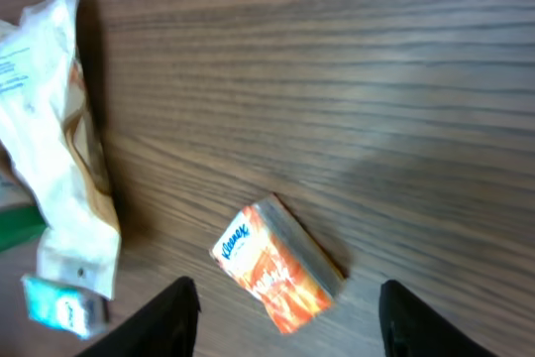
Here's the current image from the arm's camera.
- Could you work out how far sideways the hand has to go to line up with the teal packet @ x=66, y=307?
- 20.7 centimeters left, more or less.
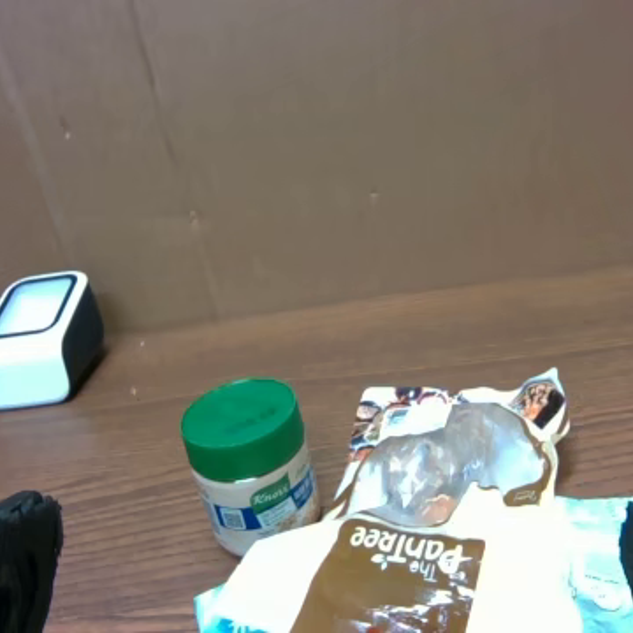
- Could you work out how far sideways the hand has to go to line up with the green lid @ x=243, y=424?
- 6.0 centimeters left, more or less.
